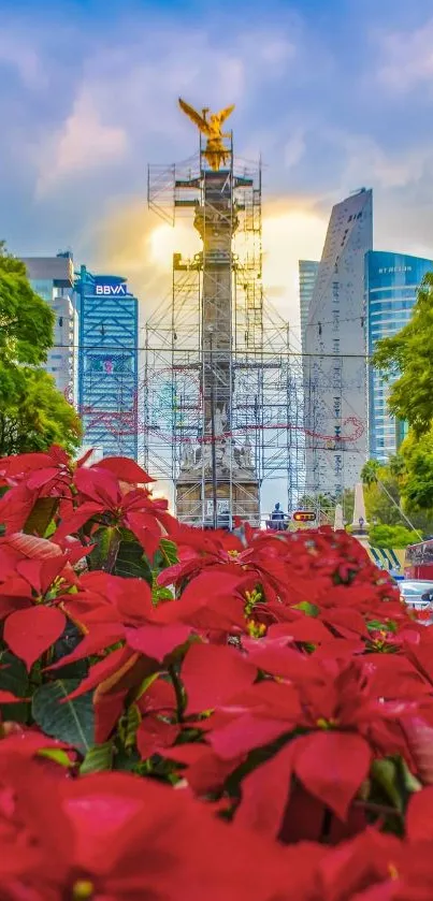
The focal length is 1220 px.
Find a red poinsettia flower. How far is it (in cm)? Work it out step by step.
Location: (117, 503)
Endpoints: (74, 484), (172, 524)
Span in pixels = sqrt((172 - 74)**2 + (524 - 484)**2) = 106 px
True span ~ 22.0 cm
Depth = focal length * true span / span in pixels = 1220 * 22.0 / 106 = 253.2 cm
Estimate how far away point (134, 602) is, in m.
2.440
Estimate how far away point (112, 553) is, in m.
2.543
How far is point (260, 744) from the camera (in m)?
2.393
